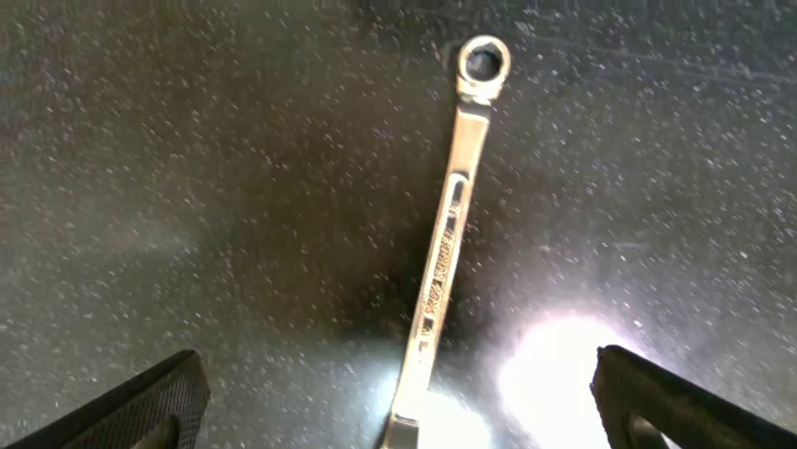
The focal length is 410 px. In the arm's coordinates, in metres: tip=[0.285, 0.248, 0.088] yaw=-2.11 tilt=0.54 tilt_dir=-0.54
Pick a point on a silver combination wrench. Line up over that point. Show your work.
Silver combination wrench: pixel (447, 237)
Where the gripper would land: (402, 321)
Gap right in the picture ≈ 0.019 m
Gap up in the picture ≈ 0.037 m
Picture right, in the arm's axes = (cos(yaw), sin(yaw)) = (cos(-2.11), sin(-2.11)) = (-0.513, -0.858)
Picture up, in the arm's axes = (-sin(yaw), cos(yaw)) = (0.858, -0.513)
Move = gap right · picture right + gap up · picture up = 0.019 · (-0.513, -0.858) + 0.037 · (0.858, -0.513) = (0.022, -0.035) m
Goal = tip + move = (0.285, 0.248) + (0.022, -0.035) = (0.307, 0.213) m
Length of the move = √(0.022² + (-0.035)²) = 0.041 m
Lined up before moving (within 0.02 m)? 0.041 ≥ 0.02, so no
